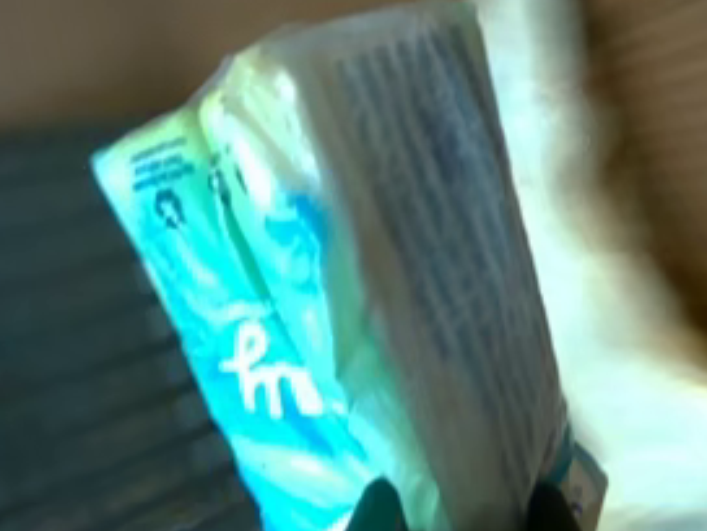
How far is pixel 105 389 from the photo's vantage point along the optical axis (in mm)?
682

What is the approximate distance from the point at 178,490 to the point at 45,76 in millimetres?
436

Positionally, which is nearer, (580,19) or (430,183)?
(430,183)

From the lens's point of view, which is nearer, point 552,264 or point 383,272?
point 383,272

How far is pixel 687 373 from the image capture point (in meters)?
0.24

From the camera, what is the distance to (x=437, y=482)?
0.08 meters

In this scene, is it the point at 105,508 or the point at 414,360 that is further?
the point at 105,508

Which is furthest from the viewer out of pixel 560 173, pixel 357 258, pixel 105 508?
pixel 105 508

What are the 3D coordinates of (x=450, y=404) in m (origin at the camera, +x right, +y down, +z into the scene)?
(0.010, 0.014, 0.083)

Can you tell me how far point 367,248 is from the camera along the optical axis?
3.11 inches

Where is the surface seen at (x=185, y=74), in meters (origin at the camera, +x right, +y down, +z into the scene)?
(-0.131, -0.154, 0.697)

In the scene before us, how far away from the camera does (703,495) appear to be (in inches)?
9.74

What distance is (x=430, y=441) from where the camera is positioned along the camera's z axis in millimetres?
80

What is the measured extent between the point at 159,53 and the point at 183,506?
377mm

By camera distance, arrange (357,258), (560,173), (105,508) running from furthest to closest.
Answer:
(105,508), (560,173), (357,258)

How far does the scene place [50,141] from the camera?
65.6 centimetres

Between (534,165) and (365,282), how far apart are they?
20.2cm

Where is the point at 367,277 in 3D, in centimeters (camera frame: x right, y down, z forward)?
(0.2, 0.1, 7.9)

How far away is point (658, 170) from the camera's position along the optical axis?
10.23 inches

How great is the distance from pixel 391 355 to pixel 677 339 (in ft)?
0.67

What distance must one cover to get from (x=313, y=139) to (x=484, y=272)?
0.03m

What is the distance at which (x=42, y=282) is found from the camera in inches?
25.87

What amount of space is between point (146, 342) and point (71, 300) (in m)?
0.06
